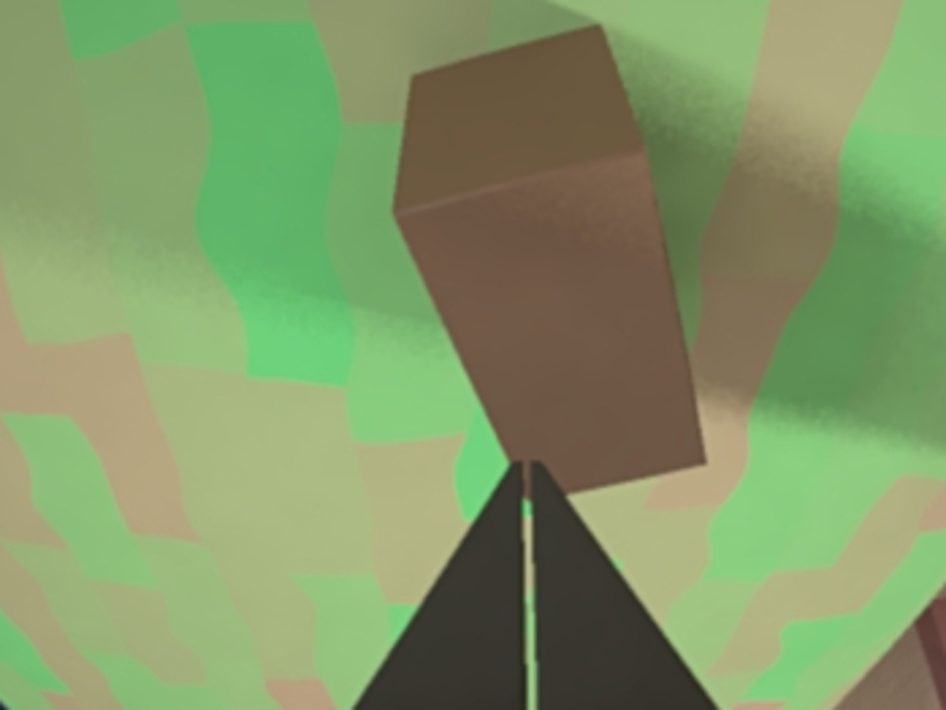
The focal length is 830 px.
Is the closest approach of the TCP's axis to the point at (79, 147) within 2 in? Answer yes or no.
No.
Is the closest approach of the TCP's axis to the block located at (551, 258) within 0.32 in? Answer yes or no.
No.
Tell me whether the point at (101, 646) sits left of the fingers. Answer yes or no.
Yes.
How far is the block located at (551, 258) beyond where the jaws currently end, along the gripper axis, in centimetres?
Approximately 3.3 cm.
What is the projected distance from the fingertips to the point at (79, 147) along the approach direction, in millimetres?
About 86 mm.
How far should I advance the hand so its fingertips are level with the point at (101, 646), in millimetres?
Estimated 95 mm.
